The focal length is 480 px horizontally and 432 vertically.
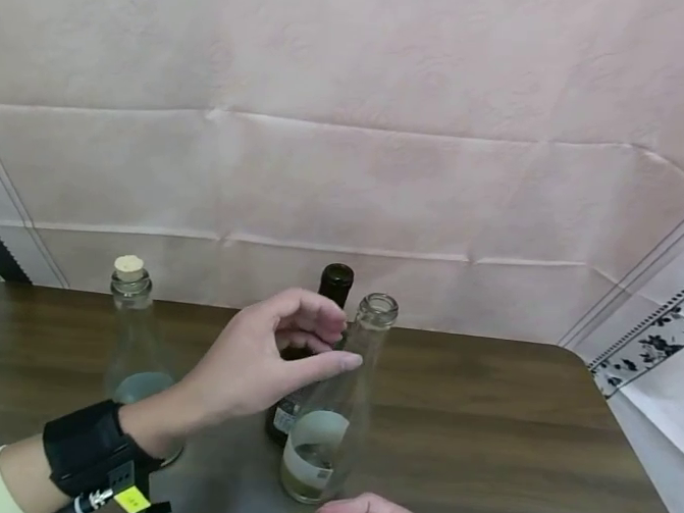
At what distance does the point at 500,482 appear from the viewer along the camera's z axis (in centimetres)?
60.7

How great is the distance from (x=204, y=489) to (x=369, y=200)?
1.365 ft

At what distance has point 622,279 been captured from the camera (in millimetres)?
704

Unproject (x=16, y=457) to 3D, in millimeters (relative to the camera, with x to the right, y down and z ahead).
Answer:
(-220, 151, 290)

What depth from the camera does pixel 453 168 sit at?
0.58m

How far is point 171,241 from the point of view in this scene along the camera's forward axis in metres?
0.64

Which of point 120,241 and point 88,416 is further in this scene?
point 120,241

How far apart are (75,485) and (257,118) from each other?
0.41 meters

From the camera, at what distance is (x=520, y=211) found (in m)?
0.63

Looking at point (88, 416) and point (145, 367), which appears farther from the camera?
point (145, 367)

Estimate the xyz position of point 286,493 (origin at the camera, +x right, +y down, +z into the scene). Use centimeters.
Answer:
(-6.2, 30.1, 53.0)

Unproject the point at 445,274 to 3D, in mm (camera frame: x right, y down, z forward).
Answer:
(144, 29, 713)

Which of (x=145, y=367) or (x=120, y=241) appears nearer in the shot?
(x=145, y=367)

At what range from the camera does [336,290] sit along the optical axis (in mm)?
435

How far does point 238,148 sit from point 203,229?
14.3 centimetres

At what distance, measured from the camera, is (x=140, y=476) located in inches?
12.34

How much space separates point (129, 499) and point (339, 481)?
0.919 ft

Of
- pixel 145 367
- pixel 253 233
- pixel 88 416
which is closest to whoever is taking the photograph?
pixel 88 416

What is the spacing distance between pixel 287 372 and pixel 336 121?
0.31m

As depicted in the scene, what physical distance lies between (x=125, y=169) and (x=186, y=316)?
306 millimetres

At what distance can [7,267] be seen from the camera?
26.49 inches

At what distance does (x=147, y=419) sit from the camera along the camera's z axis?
1.019ft

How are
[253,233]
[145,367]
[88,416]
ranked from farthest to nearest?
[253,233], [145,367], [88,416]
